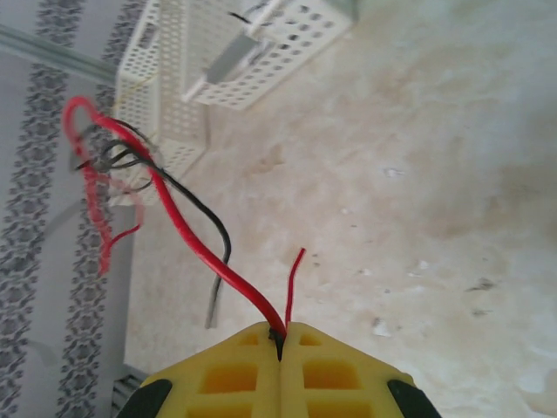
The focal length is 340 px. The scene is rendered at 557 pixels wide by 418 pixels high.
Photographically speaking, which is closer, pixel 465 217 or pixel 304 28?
pixel 465 217

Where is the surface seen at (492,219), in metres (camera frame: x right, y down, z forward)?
(0.126, 0.006, 0.200)

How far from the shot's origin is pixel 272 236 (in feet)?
1.199

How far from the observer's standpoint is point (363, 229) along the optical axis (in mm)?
272

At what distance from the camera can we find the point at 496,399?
0.185 m

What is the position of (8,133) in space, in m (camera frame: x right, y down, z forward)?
(-0.570, -0.158, 0.717)

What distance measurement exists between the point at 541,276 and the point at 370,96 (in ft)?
0.591

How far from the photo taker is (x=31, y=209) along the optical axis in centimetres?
71.5

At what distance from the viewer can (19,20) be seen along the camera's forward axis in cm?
71.6

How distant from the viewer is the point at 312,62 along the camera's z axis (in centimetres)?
35.3

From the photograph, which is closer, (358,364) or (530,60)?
(358,364)

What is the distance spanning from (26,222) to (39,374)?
0.306 m

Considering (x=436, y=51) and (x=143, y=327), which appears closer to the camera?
(x=436, y=51)

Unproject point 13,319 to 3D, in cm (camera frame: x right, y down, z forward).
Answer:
(-51.5, 21.5, 65.8)

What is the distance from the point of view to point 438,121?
236 millimetres

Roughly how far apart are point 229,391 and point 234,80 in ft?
1.149

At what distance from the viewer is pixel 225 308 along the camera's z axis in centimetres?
42.0

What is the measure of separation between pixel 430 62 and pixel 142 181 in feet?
1.528

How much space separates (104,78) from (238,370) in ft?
3.159

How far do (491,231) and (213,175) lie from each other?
375 mm

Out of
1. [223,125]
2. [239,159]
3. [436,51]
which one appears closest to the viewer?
[436,51]

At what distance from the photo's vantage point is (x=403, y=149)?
254 mm

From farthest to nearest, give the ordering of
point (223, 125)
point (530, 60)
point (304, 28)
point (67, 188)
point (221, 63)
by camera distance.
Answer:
point (67, 188), point (223, 125), point (221, 63), point (304, 28), point (530, 60)
